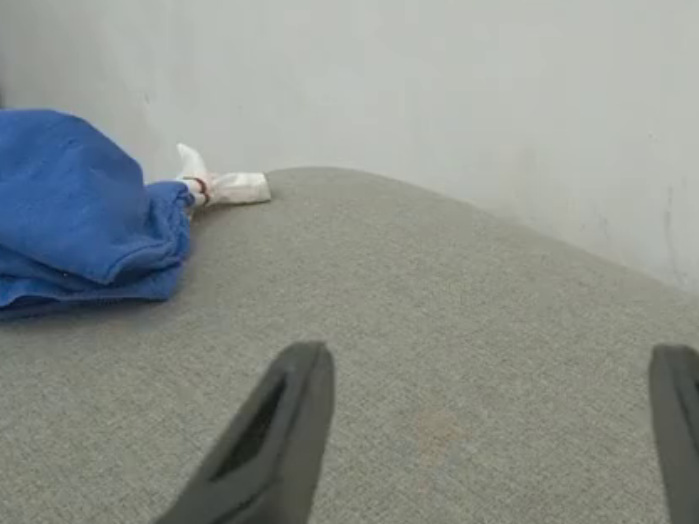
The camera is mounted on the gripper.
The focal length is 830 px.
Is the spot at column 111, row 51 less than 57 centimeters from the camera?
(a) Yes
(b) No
b
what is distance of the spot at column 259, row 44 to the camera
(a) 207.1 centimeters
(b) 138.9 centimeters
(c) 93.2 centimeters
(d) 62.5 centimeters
c
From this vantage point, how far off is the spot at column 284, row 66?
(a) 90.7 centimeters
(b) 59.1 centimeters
a
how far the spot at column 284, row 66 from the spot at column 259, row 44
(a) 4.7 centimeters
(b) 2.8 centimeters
a
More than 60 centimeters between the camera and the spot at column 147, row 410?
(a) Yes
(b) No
b
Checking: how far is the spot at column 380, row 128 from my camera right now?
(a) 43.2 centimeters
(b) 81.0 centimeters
b
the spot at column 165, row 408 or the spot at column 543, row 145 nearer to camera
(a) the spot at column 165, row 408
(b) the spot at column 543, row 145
a
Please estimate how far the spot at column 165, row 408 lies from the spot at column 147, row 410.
0.8 centimeters.
